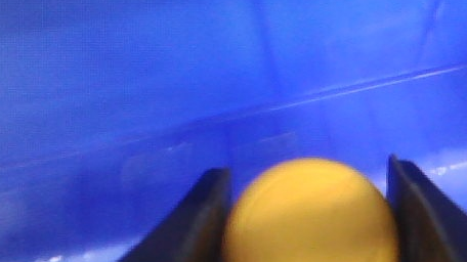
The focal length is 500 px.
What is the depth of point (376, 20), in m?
0.183
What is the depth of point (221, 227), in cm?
10.1
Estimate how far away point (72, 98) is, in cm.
18.6
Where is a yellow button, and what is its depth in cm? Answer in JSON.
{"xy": [310, 245], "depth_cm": 9.7}
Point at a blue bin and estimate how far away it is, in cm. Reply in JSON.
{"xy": [240, 0], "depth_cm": 15.6}
